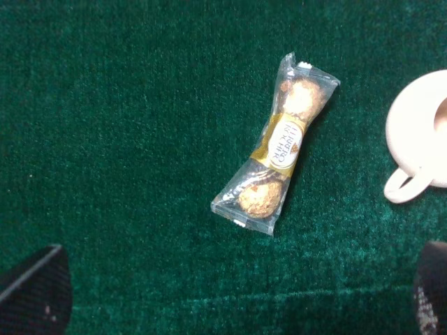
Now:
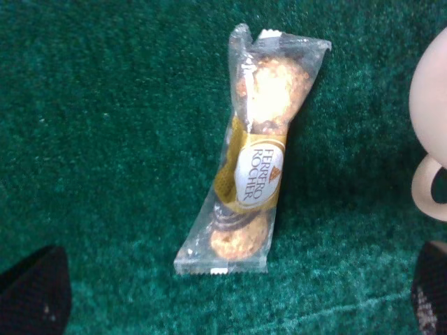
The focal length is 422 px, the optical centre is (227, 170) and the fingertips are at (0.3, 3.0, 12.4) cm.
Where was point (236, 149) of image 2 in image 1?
[273, 124]
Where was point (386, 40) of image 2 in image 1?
[374, 93]
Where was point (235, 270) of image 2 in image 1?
[250, 228]
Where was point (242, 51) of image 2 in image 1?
[288, 66]
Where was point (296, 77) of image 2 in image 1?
[317, 91]
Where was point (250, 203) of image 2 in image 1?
[276, 163]
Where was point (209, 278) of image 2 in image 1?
[226, 241]
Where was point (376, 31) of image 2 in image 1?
[368, 87]
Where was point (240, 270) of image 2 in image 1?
[254, 229]
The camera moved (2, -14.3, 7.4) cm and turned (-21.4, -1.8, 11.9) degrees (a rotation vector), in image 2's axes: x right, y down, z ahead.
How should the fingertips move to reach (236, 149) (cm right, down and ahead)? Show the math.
Same point in image 1: (273, 124)
Lens distortion: small
Without the rotation = (273, 124) rotated by (21.4, 1.8, -11.9) degrees = (263, -62)
Parallax in y = -62 - 149 = -211 px
Pixels from centre = -62 - 170 = -232 px
Depth = (focal length · move down - pixels from centre · move ahead) / parallax = (422 · (-14.3) - (-232) · 7.4) / (-211) = (-6034.6 - (-1716.8)) / (-211) = -4317.8 / (-211) = 20.5 cm
Right of the camera = (x - centre x) · depth / focal length = (236 - 227) · 20.5 / 422 = 0.4 cm
Down from the camera = (y - centre y) · depth / focal length = (149 - 170) · 20.5 / 422 = -1.0 cm
Offset = (right, down, depth) - fingertips = (0.4, -1.0, 20.5) - (0.3, 3.0, 12.4) = (0.1, -4.0, 8.1) cm
Between the fingers? no
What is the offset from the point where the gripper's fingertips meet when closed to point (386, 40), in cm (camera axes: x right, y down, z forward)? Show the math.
Same point in image 1: (374, 93)
Lens distortion: small
Without the rotation = (374, 93) rotated by (21.4, 1.8, -11.9) degrees = (375, -131)
Parallax in y = -131 - 40 = -171 px
Pixels from centre = -131 - 170 = -301 px
Depth = (focal length · move down - pixels from centre · move ahead) / parallax = (422 · (-14.3) - (-301) · 7.4) / (-171) = (-6034.6 - (-2227.4)) / (-171) = -3807.2 / (-171) = 22.3 cm
Right of the camera = (x - centre x) · depth / focal length = (386 - 227) · 22.3 / 422 = 8.4 cm
Down from the camera = (y - centre y) · depth / focal length = (40 - 170) · 22.3 / 422 = -6.9 cm
Offset = (right, down, depth) - fingertips = (8.4, -6.9, 22.3) - (0.3, 3.0, 12.4) = (8.1, -9.9, 9.9) cm
Between the fingers? no
